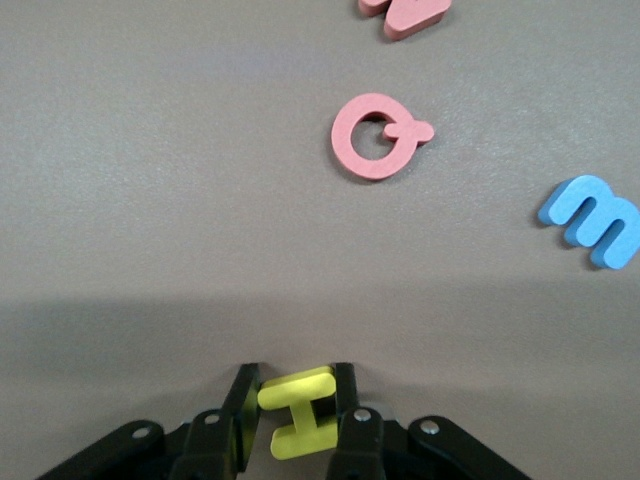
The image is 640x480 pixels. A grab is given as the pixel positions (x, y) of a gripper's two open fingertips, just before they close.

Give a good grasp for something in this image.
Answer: [[311, 108], [444, 171]]

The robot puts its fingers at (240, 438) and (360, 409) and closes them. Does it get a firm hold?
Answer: Yes

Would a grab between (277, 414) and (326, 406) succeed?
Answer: No

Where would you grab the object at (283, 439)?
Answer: [[243, 415], [360, 404]]

